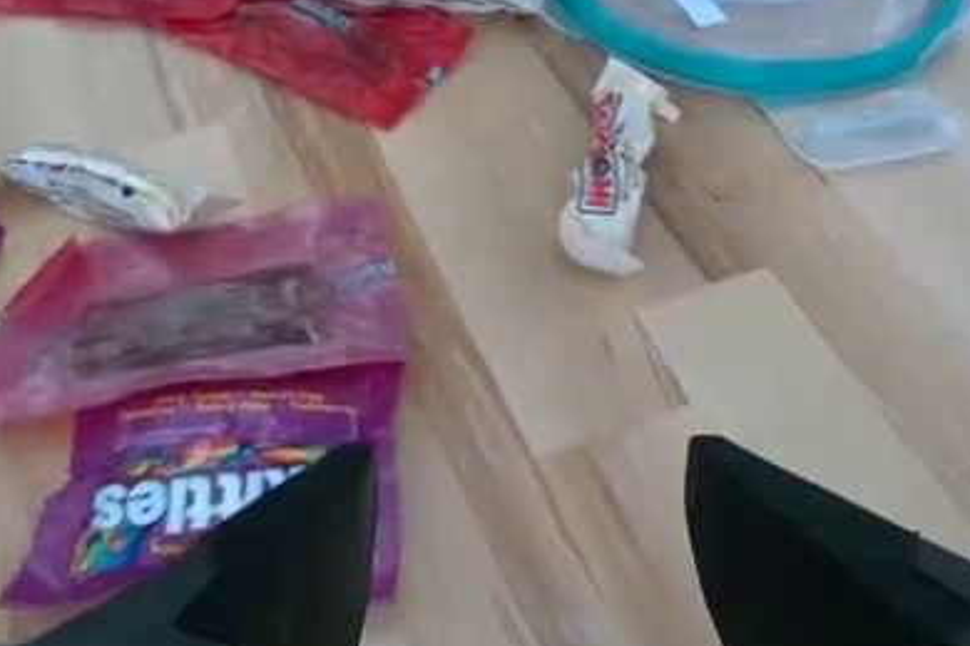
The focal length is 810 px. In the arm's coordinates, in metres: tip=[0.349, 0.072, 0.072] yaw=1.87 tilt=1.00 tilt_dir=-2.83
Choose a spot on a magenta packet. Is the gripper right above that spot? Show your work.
Magenta packet: at (180, 314)
Where the gripper would land: (518, 641)
Gap right in the image ~ -0.084 m
Gap up in the image ~ 0.078 m
Image right, in the arm's axes = (cos(yaw), sin(yaw)) = (cos(1.87), sin(1.87)) = (-0.295, 0.956)
Image up, in the arm's axes = (-sin(yaw), cos(yaw)) = (-0.956, -0.295)
Move = gap right * image right + gap up * image up = -0.084 * (-0.295, 0.956) + 0.078 * (-0.956, -0.295) = (-0.050, -0.103) m
New position = tip + move = (0.349, 0.072) + (-0.050, -0.103) = (0.299, -0.031) m
Length of the move = sqrt((-0.050)**2 + (-0.103)**2) = 0.114 m
Lined up (within 0.02 m)? 0.114 >= 0.02, so no
